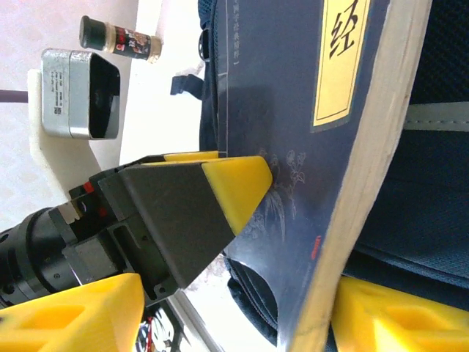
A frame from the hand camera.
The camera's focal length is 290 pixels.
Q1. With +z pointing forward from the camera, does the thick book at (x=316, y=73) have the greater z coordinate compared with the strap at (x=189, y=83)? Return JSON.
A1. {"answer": "no"}

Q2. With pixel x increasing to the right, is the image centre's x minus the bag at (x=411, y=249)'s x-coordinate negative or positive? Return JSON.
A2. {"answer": "negative"}

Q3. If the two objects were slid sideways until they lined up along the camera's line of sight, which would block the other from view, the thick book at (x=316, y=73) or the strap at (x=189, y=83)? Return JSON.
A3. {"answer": "the thick book"}

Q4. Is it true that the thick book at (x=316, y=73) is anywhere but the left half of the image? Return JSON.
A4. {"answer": "yes"}

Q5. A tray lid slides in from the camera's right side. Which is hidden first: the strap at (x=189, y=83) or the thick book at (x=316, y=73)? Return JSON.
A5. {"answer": "the thick book"}

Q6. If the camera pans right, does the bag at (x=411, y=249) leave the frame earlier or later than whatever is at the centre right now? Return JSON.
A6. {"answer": "later"}

